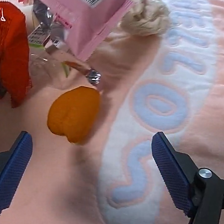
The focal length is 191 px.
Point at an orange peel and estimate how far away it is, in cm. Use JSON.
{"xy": [75, 113], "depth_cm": 15.3}
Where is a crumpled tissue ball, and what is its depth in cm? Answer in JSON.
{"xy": [146, 17], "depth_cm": 20.6}
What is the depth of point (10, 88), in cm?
18.1
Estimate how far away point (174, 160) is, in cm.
8.4
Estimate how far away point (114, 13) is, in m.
0.157
